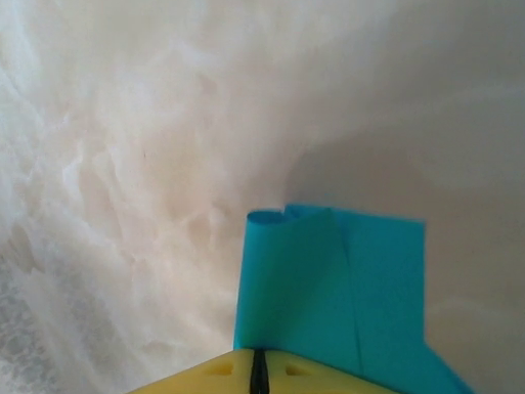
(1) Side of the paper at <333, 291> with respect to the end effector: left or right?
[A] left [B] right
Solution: [B]
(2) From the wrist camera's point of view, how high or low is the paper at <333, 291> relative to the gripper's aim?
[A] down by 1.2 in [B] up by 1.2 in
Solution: [B]
